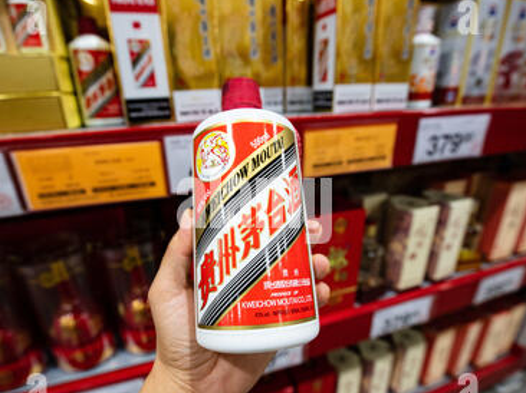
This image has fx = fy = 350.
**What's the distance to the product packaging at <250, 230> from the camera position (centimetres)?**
Somewhere near 24.9 cm.

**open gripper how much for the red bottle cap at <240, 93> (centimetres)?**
Just about 2.8 cm.

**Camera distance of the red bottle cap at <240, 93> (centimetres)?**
The red bottle cap at <240, 93> sits about 26.1 cm away.

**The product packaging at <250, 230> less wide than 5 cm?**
Nope

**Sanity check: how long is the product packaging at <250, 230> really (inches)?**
7.8 in, roughly.

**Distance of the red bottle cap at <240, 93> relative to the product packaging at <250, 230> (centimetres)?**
About 10.3 cm.

